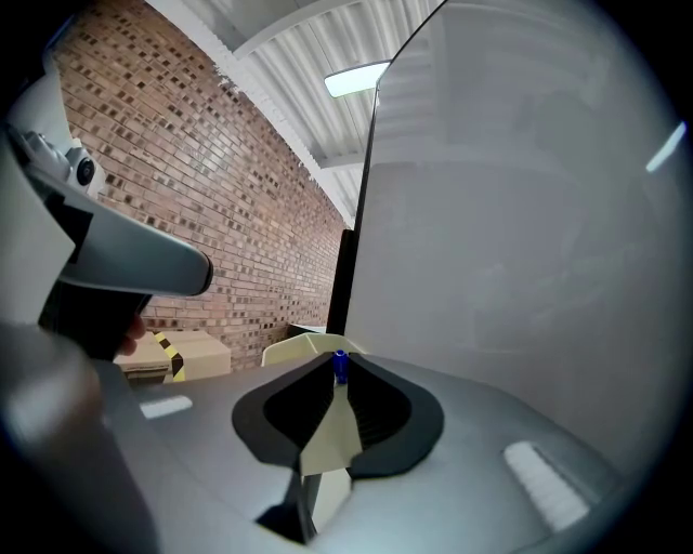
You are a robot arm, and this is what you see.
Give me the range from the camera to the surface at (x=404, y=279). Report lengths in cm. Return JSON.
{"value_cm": 20.1}

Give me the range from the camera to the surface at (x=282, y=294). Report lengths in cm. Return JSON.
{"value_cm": 163.4}

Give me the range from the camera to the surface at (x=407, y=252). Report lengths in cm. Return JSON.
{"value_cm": 20.4}

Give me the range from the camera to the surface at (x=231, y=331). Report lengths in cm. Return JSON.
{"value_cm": 109.0}

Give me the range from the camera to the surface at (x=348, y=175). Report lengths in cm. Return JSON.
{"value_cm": 248.2}

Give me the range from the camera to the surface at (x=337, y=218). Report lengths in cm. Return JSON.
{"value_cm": 267.1}

